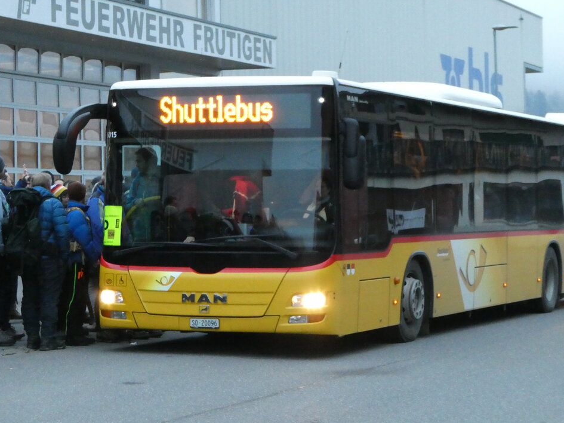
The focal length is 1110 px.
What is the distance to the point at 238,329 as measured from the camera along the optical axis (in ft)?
35.8

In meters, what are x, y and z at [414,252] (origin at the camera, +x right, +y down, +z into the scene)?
(1.47, 0.45, 12.35)

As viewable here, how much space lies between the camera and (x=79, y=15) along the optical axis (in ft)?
68.7

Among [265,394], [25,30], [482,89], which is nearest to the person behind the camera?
[265,394]

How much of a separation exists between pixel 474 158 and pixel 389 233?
2.87 meters

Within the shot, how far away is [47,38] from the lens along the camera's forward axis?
22.2 metres

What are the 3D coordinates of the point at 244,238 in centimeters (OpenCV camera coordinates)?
(-37, 26, 1084)

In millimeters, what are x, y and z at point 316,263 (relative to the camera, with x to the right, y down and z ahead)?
(333, 496, 10698)

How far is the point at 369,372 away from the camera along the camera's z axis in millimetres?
10053

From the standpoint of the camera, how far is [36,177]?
39.1 ft

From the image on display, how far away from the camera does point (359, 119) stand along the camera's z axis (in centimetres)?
1135

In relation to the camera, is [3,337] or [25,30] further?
[25,30]

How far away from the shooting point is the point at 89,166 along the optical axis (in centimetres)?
2468

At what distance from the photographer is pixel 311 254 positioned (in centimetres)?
1070

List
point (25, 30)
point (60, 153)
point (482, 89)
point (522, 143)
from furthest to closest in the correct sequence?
1. point (482, 89)
2. point (25, 30)
3. point (522, 143)
4. point (60, 153)

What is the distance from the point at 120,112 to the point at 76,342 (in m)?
2.64

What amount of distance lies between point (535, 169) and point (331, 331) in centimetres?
654

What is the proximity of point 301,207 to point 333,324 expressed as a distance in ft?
3.89

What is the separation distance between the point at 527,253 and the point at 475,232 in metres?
1.98

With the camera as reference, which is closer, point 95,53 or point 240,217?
point 240,217

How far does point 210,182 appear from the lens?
430 inches

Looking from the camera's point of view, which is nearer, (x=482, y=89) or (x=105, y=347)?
(x=105, y=347)

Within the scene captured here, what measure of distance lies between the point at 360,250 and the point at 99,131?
14.8 m
